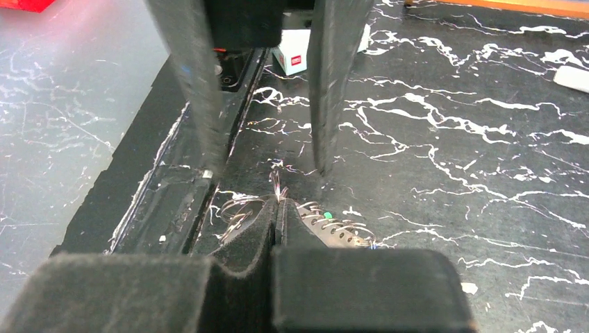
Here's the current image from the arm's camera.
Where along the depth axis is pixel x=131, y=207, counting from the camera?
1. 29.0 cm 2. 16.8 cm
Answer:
1
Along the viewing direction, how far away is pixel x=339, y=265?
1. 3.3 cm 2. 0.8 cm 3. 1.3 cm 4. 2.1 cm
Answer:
1
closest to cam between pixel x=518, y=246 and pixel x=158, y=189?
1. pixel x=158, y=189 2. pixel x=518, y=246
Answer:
2
